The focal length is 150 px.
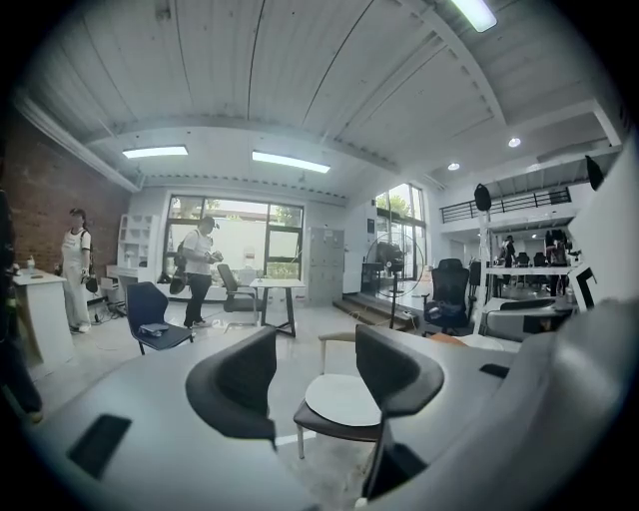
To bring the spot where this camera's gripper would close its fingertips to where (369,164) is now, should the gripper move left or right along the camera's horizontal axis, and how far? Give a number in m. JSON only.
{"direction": "right", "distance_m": 1.043}

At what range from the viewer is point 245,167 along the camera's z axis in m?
3.164

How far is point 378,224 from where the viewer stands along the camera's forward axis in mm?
6337

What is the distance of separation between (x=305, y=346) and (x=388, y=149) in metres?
3.856

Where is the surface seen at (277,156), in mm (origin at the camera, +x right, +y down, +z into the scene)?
(-703, -1583, 2279)

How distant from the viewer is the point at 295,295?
159.62 inches

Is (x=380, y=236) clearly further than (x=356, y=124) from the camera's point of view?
Yes

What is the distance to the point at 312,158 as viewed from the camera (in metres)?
2.970

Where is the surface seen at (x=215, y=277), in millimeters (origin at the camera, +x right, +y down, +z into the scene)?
(-2868, 802, 3675)

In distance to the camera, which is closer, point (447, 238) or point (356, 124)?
point (356, 124)

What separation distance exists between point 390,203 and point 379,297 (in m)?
4.959

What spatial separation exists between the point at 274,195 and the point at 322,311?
11.773ft

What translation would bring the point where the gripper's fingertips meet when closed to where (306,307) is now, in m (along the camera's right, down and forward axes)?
(-0.354, 1.575, 3.889)

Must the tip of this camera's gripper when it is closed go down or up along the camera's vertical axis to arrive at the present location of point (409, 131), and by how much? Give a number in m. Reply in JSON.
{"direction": "up", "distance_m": 2.088}

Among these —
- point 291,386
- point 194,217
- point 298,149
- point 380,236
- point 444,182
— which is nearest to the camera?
point 291,386

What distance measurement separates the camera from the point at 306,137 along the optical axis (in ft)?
7.137

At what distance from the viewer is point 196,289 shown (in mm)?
2084

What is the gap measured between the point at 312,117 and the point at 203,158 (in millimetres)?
2542

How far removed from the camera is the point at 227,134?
2.038 metres

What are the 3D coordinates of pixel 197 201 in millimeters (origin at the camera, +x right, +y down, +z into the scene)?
(-3517, -1397, 3572)

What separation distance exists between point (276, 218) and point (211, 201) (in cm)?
204.2

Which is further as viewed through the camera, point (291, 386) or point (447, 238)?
point (447, 238)

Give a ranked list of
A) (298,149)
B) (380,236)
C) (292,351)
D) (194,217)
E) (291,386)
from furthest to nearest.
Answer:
(380,236) > (194,217) > (298,149) > (292,351) > (291,386)

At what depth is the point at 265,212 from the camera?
14.657 ft

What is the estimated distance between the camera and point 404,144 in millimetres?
2309

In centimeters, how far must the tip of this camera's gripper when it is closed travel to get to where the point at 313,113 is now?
272.0

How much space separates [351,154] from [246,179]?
2.879 m
